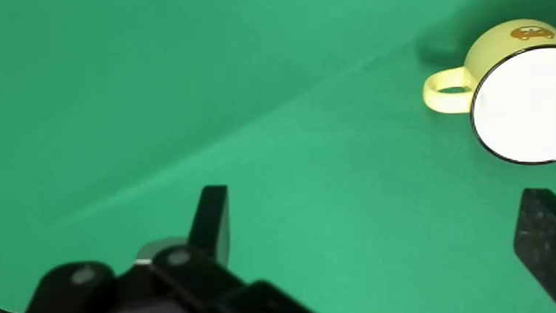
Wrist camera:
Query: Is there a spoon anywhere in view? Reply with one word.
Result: No
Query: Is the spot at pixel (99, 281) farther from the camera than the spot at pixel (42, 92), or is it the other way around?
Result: the spot at pixel (42, 92)
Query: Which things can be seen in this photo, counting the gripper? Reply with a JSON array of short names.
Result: ["mug", "green surface", "gripper"]
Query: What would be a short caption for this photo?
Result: Yellow mug on a green surface
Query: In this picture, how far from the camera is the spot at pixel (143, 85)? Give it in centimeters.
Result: 52.3 centimetres
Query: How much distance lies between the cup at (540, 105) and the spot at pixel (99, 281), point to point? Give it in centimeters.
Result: 36.1 centimetres
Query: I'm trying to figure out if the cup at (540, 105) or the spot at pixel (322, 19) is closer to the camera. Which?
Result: the cup at (540, 105)
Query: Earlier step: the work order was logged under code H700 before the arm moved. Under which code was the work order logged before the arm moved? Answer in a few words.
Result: H700
